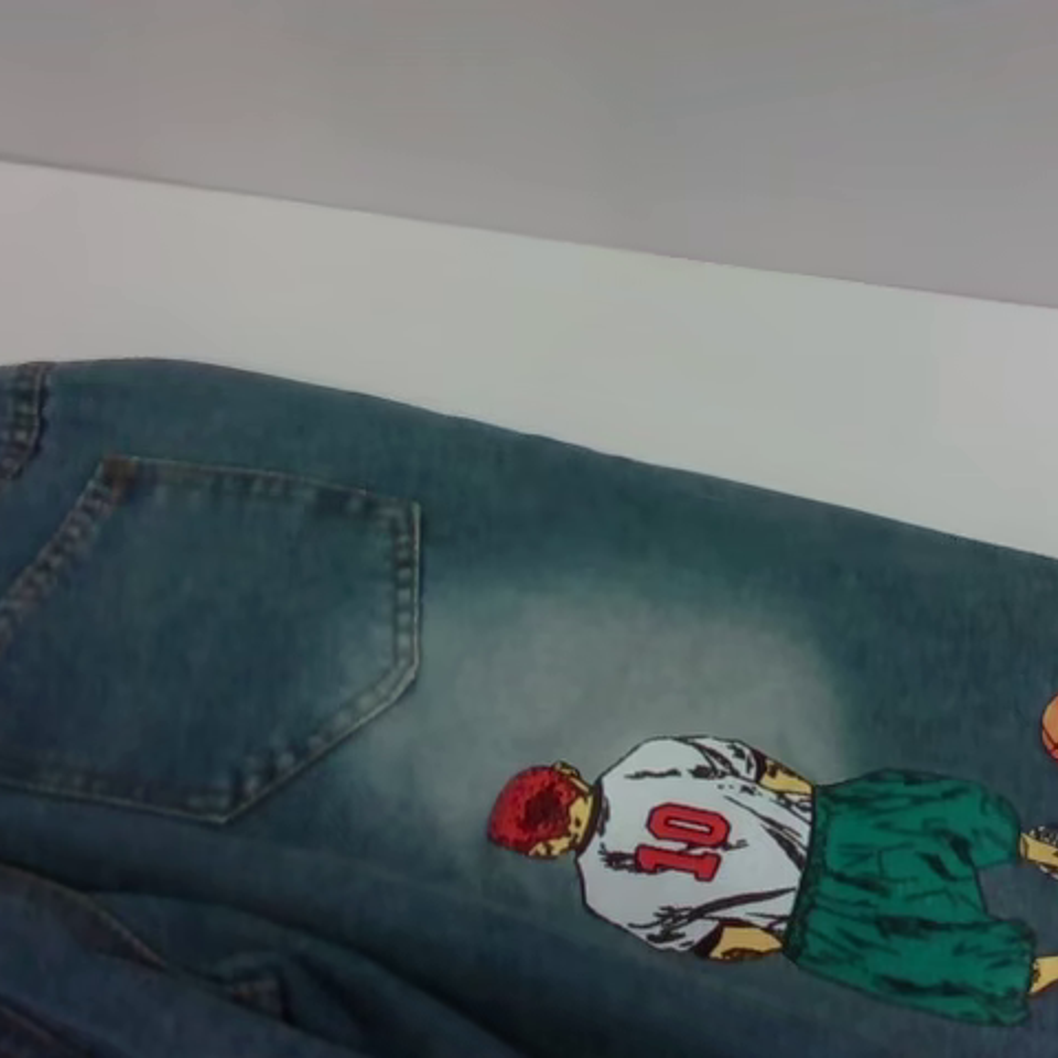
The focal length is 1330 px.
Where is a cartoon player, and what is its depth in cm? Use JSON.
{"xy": [710, 849], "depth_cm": 33.7}
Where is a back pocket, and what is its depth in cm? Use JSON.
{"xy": [210, 622], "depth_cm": 39.6}
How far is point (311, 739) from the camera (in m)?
0.37
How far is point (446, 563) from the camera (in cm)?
40.2
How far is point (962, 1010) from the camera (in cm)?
30.4
